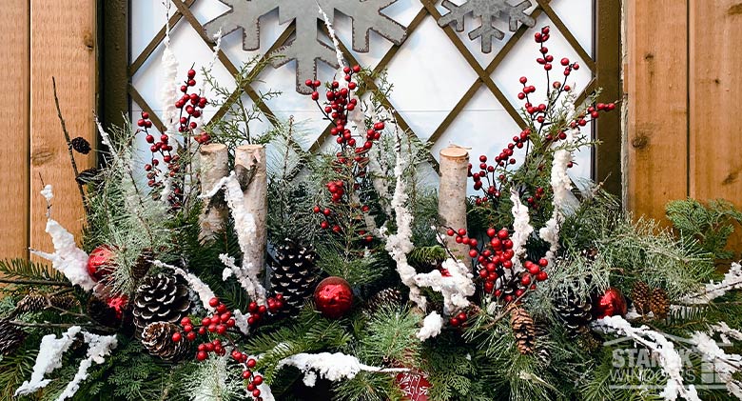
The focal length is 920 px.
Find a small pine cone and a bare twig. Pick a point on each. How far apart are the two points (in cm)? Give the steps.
Small pine cone: at (293, 274), depth ~ 150.2 cm
Bare twig: at (68, 145), depth ~ 161.8 cm
Gap across the image ~ 46.1 cm
Depth gap = 161.8 - 150.2 = 11.6 cm
Total distance = sqrt(gap across the image**2 + depth gap**2) = sqrt(46.1**2 + 11.6**2) = 47.5 cm
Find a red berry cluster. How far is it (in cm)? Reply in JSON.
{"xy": [348, 150], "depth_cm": 157.6}
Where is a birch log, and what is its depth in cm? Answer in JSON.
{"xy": [254, 198], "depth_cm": 150.9}
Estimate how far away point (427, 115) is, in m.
1.808
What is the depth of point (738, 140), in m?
1.754
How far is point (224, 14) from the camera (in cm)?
177.7
